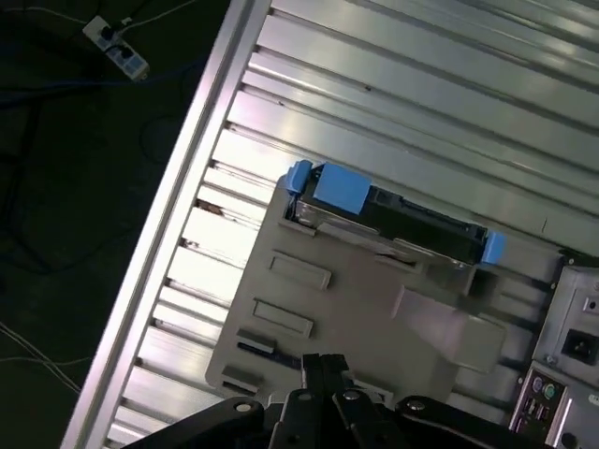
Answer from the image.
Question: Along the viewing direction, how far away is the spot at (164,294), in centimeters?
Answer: 35 cm

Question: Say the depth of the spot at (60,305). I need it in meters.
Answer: 1.18 m

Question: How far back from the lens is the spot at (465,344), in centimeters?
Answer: 20 cm

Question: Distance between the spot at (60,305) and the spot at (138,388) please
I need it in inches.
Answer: 41 in

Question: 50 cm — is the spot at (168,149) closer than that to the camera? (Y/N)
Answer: N

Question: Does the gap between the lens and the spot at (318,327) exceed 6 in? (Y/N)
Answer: Y

